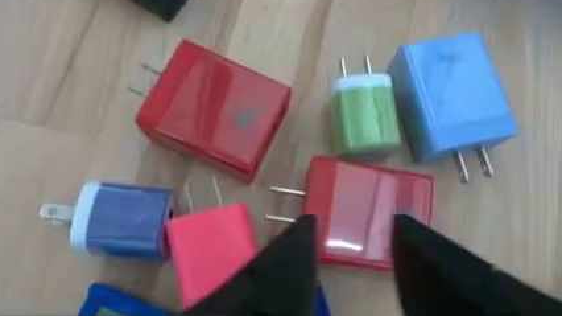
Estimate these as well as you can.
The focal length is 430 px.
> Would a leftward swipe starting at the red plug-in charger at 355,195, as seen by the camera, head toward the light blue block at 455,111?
No
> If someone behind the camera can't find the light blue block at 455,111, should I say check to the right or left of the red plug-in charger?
Right
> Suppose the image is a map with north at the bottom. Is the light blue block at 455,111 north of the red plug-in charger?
No
